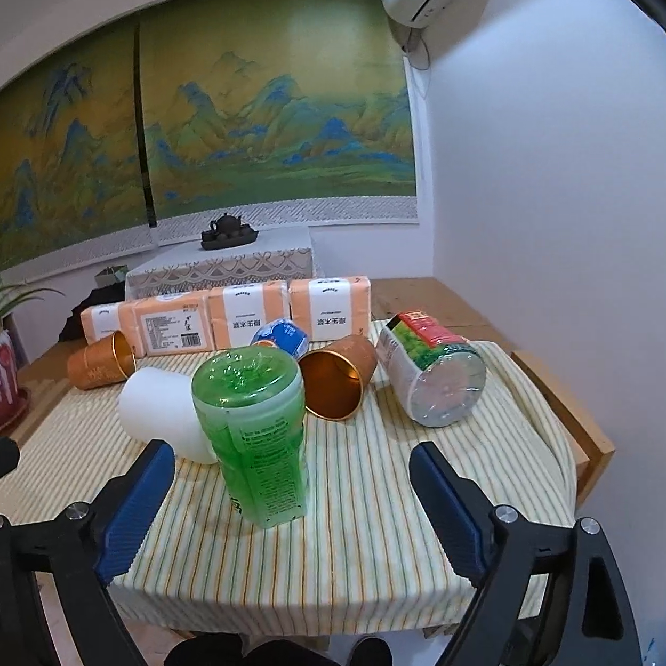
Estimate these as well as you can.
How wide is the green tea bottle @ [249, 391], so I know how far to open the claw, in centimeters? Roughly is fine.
roughly 5 centimeters
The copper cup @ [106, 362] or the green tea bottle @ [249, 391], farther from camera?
Probably the copper cup.
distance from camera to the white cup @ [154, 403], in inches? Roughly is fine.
That's 10 inches.
